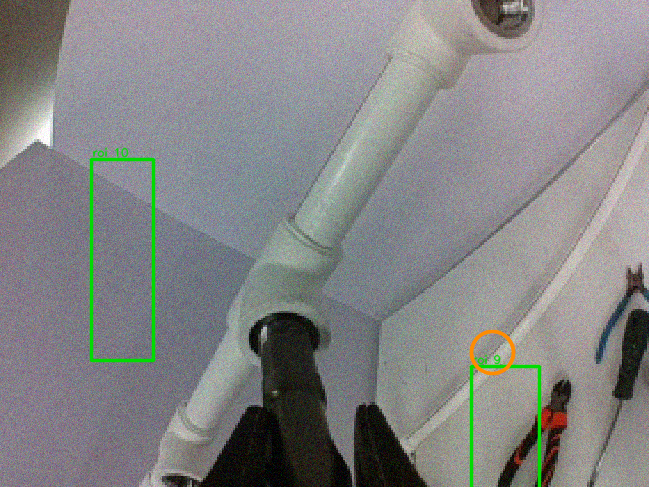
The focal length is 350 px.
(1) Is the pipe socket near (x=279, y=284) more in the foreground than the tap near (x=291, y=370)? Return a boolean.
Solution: False
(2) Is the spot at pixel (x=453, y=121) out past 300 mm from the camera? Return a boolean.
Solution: True
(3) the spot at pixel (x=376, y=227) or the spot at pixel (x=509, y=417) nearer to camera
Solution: spot at pixel (x=509, y=417)
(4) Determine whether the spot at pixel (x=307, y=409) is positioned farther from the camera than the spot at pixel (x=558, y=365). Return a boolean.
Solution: False
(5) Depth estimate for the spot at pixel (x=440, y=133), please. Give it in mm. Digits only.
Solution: 521
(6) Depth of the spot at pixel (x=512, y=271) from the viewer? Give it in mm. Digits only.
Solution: 515
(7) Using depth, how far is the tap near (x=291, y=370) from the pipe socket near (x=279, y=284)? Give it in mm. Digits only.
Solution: 46
